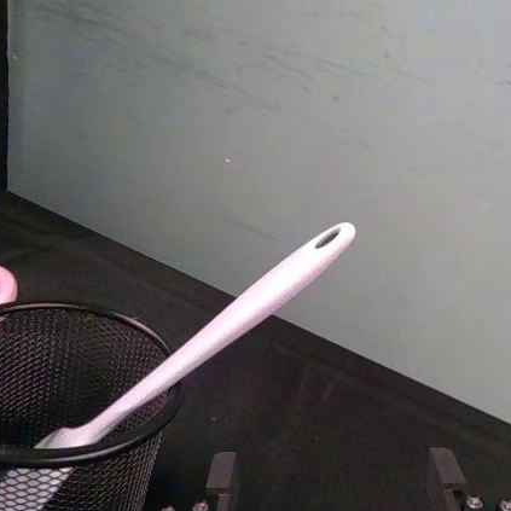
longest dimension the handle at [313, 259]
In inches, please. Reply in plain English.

The longest visible dimension of the handle at [313, 259] is 5 inches.

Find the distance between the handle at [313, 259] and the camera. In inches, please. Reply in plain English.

Relative to the camera, the handle at [313, 259] sits at a depth of 7 inches.

